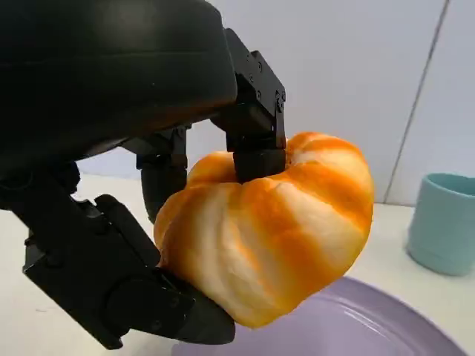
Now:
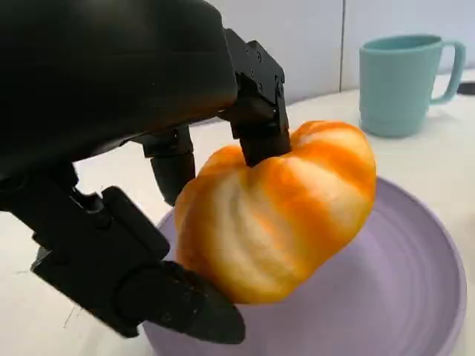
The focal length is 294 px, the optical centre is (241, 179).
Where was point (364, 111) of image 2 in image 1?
[412, 236]
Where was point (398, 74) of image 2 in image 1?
[459, 215]
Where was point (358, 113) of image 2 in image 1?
[405, 233]
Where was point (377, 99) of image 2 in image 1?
[431, 230]
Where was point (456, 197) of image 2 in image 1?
out of view
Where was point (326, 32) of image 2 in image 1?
[386, 148]
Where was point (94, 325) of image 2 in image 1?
out of view
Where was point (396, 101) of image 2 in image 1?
[451, 239]
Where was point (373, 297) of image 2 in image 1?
out of view
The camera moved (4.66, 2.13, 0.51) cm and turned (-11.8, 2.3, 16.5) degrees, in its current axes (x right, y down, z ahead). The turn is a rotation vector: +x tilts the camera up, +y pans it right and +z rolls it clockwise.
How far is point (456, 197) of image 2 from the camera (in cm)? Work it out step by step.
Same point in image 1: out of view, so can't triangulate
Estimated depth ≈ 25.2 cm
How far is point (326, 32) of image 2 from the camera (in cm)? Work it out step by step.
Same point in image 1: (386, 148)
Lens distortion: small
With the camera's turn undone = (386, 148) rotated by (11.8, -2.3, -16.5) degrees = (356, 46)
Disparity in x = 356 - 326 = 30 px
Pixels from centre = 356 - 241 = 115 px
Depth = (focal length * move right - pixels from centre * move ahead) / disparity = (294 * 4.66 - 115 * 0.51) / 30 = (1370.04 - 58.65) / 30 = 1311.39 / 30 = 43.7 cm
